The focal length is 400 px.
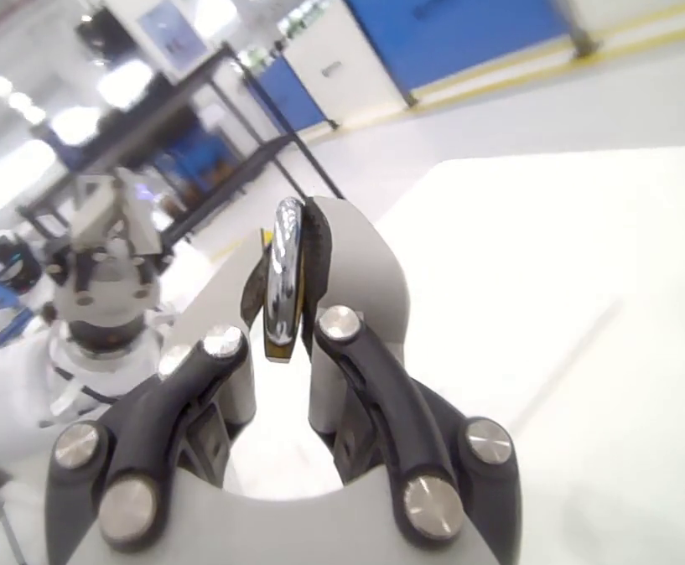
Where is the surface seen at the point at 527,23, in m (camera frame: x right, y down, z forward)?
(1.080, -1.495, 2.270)

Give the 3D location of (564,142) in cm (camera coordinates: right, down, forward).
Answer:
(92.7, -58.2, 172.5)

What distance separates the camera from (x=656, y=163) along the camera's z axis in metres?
0.440

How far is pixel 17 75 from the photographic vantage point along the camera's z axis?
3897 mm

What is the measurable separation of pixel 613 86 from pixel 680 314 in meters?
1.914

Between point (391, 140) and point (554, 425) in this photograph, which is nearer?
point (554, 425)

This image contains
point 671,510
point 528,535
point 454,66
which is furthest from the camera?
point 454,66

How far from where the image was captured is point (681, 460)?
0.268m

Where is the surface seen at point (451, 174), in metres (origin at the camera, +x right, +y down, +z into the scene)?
(0.185, -0.185, 0.704)

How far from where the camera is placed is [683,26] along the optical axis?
1686 mm

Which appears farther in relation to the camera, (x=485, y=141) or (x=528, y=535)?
(x=485, y=141)

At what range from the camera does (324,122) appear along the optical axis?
4.715 meters

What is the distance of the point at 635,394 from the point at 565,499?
0.295 feet

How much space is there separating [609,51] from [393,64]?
177.5 centimetres

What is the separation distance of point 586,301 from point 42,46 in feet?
18.934

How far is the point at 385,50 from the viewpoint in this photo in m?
3.250

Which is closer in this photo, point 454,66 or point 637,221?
point 637,221

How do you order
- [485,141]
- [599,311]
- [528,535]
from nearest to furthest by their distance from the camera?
[528,535], [599,311], [485,141]

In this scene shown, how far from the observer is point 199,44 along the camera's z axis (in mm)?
3311

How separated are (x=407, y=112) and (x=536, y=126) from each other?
67.26 inches

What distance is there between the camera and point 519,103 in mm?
2204

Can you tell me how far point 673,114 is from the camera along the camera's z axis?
1434mm

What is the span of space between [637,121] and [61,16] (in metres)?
5.437
